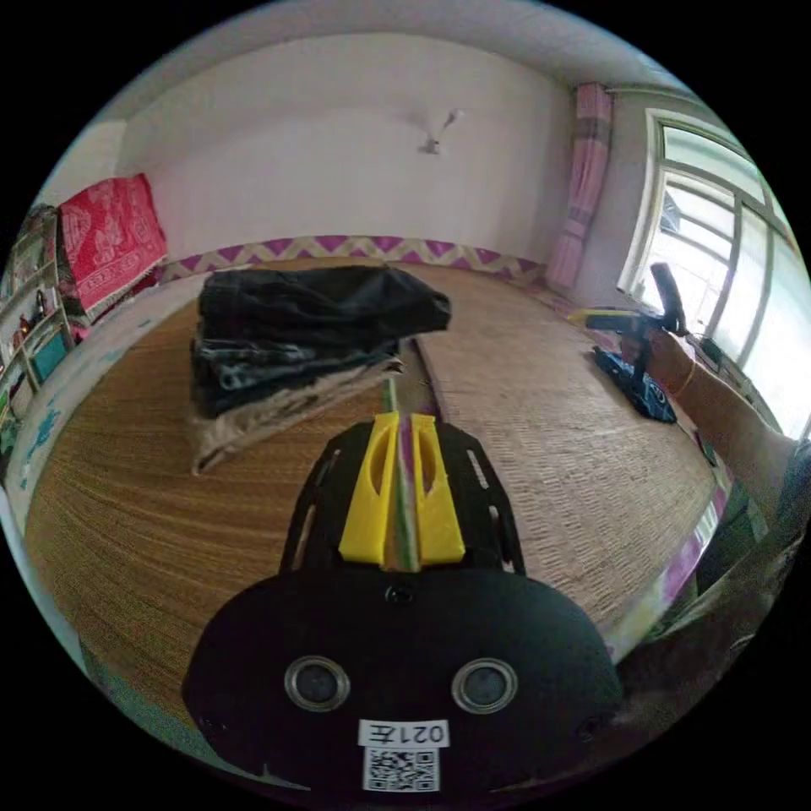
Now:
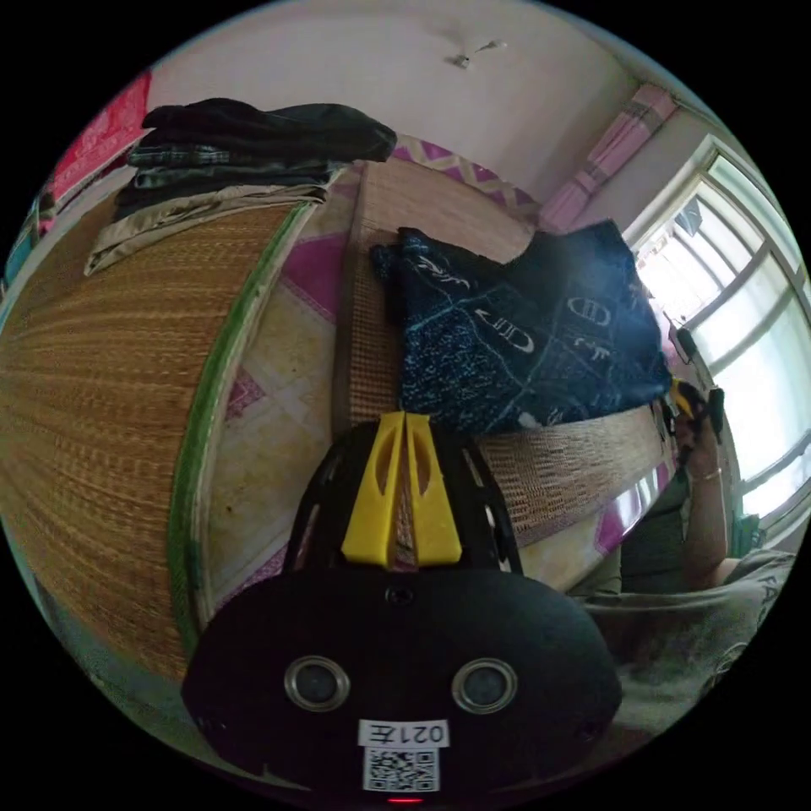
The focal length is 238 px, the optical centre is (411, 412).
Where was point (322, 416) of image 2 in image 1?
hidden
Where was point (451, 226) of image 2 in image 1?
[497, 351]
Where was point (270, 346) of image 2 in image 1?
hidden
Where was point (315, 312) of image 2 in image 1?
hidden
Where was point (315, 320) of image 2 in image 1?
hidden
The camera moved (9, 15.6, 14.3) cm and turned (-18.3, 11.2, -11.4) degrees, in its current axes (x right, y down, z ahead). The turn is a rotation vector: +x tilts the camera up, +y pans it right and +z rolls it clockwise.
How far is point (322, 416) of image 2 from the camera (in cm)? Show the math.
Same point in image 1: hidden, so can't triangulate
Estimated depth ≈ 22.5 cm
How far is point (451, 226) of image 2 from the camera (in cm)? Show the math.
Same point in image 1: (497, 351)
Lens distortion: too large to triangulate
Estimated depth ≈ 59.0 cm
